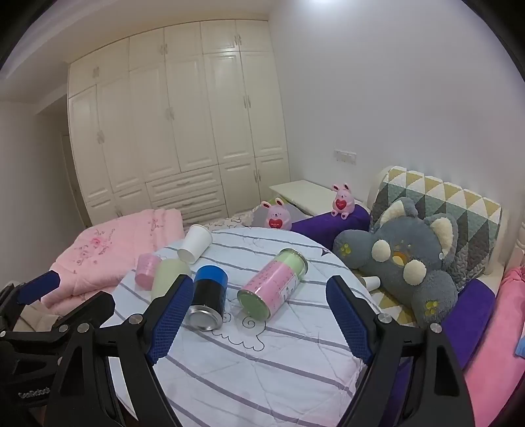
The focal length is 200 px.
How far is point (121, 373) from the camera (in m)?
0.201
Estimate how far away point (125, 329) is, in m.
0.062
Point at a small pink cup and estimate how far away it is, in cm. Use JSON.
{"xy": [148, 263], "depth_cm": 41.2}
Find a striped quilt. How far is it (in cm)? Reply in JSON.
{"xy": [290, 370], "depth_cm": 21.9}
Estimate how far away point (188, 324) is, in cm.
31.2
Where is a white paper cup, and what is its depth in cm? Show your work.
Location: (197, 239)
Endpoints: (184, 238), (205, 249)
Apparent span = sqrt((205 - 184)^2 + (249 - 238)^2) = 24 px
Physical span: about 6.0 cm
Depth = focal length * physical span / apparent span = 200 * 6.0 / 24 = 50.0 cm
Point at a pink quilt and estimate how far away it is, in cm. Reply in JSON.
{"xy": [104, 251], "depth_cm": 93.1}
